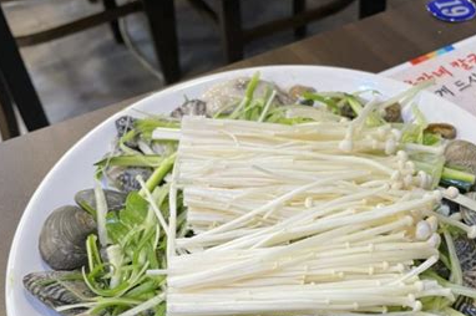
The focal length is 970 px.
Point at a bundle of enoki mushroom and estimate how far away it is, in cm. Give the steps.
Position in the image: (304, 224)
Endpoints: (190, 219), (436, 229)
Apparent size = sqrt((436 - 190)**2 + (229 - 219)**2) = 246 px
Actual size ~ 13.2 cm
Depth = focal length * actual size / apparent size = 970 * 13.2 / 246 = 52.0 cm
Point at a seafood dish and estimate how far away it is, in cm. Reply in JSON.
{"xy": [289, 278], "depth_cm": 50.1}
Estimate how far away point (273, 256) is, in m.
0.50
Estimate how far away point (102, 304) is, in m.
0.50
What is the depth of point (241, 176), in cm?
54.1
